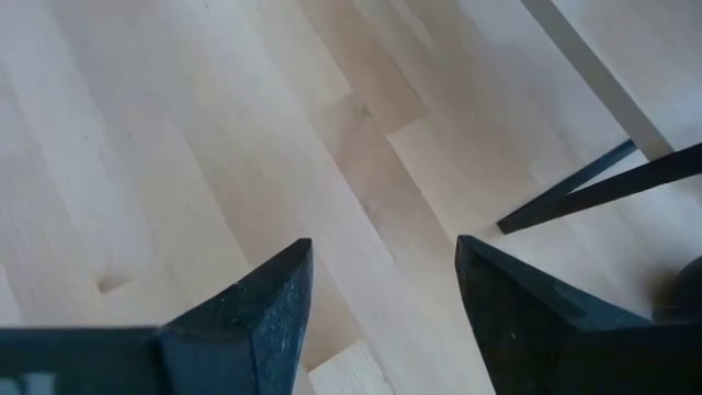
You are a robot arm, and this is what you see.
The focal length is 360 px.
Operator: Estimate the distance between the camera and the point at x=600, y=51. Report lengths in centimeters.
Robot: 15.5 centimeters
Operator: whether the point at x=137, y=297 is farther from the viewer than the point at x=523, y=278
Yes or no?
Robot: yes
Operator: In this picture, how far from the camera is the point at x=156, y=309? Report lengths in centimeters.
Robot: 24.3 centimeters
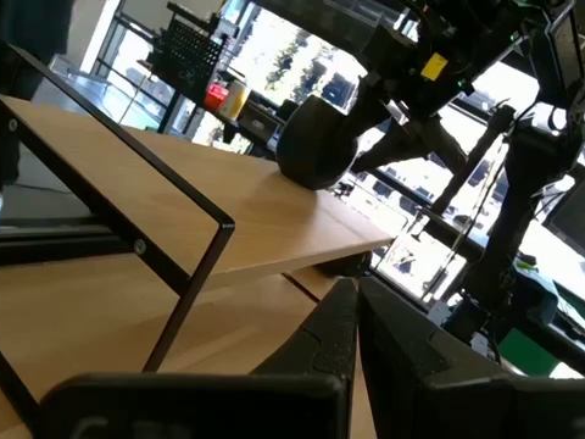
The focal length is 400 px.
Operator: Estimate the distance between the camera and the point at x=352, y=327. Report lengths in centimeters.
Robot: 7.4 centimeters
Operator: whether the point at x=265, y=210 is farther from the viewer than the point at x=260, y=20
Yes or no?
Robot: no
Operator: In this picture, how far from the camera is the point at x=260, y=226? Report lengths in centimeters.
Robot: 30.3 centimeters
